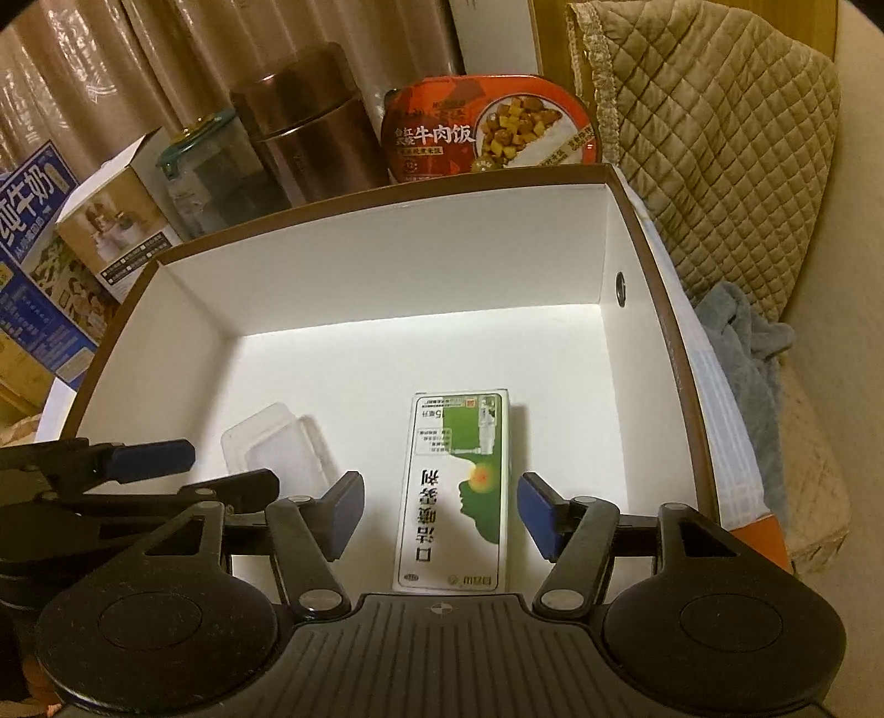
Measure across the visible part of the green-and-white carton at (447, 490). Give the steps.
Physical size ≈ 5.5 cm
Opposite edges: (403, 489), (508, 493)
Size in pixels = √((508 − 403)² + (493 − 489)²) = 105 px
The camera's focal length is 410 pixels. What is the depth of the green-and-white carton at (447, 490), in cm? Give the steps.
Depth = focal length × physical size / size in pixels = 410 × 5.5 / 105 = 21.5 cm
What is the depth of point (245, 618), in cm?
4.9
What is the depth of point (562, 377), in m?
0.261
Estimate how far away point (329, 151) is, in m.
0.313
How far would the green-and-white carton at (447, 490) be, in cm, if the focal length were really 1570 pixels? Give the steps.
Depth = focal length × physical size / size in pixels = 1570 × 5.5 / 105 = 82.2 cm
